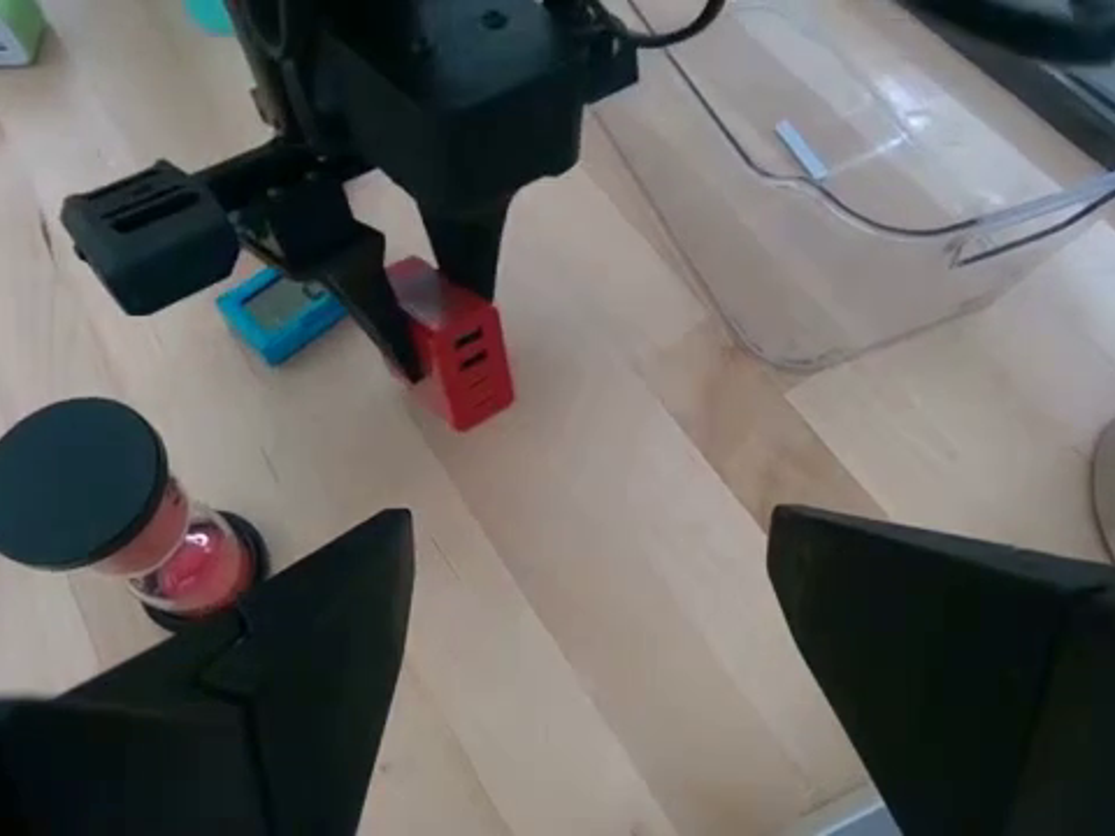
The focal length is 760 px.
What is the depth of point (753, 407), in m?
0.324
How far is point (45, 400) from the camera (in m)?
0.311
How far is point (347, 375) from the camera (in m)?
0.323
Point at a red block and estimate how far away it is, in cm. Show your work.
Pixel: (465, 391)
Edge pixels: (438, 273), (473, 425)
Size in the image = √((473 − 438)² + (425 − 273)²) = 156 px
Real size ≈ 5.7 cm
Distance = focal length × real size / size in the image = 760 × 5.7 / 156 = 27.8 cm
